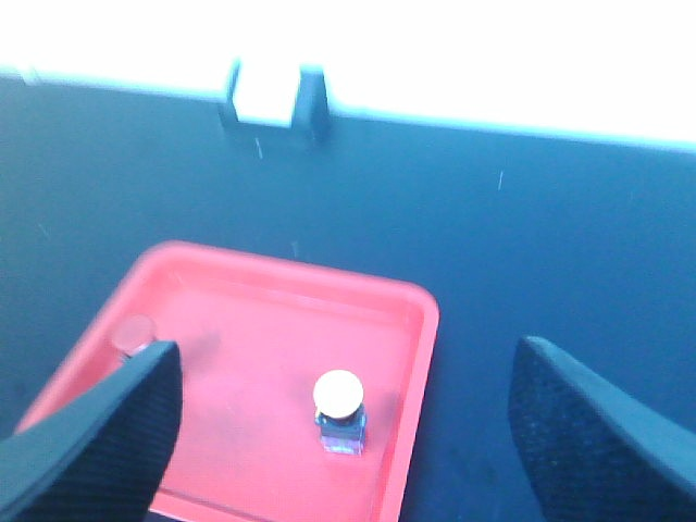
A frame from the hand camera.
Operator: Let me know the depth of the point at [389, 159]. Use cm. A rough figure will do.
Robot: 78
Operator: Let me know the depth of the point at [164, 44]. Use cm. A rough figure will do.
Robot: 88
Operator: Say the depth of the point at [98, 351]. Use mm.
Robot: 536
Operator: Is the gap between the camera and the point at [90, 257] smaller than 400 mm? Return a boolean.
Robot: false
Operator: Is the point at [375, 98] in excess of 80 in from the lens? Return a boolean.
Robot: false
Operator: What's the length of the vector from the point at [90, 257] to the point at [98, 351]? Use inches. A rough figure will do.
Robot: 7
